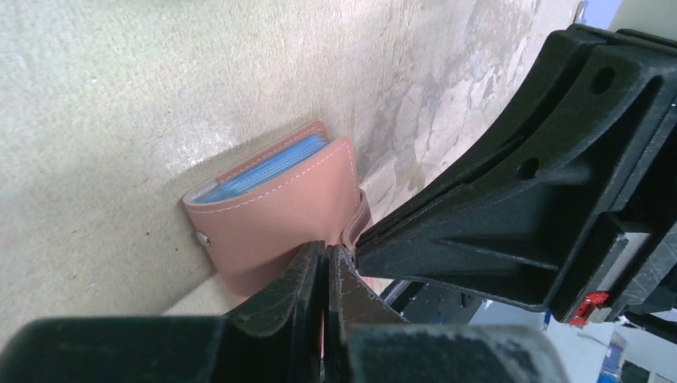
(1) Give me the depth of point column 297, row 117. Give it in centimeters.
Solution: Point column 297, row 117 is at a depth of 15.6 cm.
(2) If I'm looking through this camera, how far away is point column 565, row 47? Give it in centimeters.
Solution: Looking through the camera, point column 565, row 47 is about 11.8 cm away.
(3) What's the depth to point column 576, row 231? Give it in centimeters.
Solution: In camera coordinates, point column 576, row 231 has a depth of 12.3 cm.
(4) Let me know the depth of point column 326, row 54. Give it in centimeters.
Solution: Relative to the camera, point column 326, row 54 sits at a depth of 15.9 cm.
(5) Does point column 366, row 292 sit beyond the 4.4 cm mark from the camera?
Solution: Yes.
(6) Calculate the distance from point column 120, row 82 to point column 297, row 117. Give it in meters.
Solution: The straight-line distance between point column 120, row 82 and point column 297, row 117 is 0.070 m.
